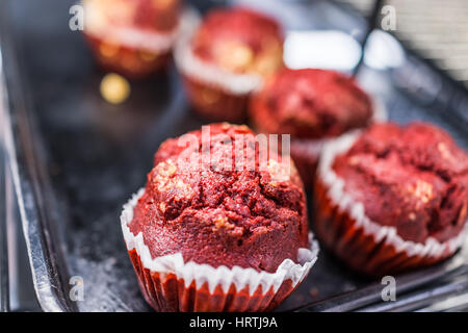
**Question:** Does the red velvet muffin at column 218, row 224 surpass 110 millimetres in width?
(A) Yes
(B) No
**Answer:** B

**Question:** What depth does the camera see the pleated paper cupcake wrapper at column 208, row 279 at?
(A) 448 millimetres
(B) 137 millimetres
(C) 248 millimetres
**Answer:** C

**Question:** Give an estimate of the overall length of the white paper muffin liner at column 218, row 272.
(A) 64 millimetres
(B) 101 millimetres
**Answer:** A

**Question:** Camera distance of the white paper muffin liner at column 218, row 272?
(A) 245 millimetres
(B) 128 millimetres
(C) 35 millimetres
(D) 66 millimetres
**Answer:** A

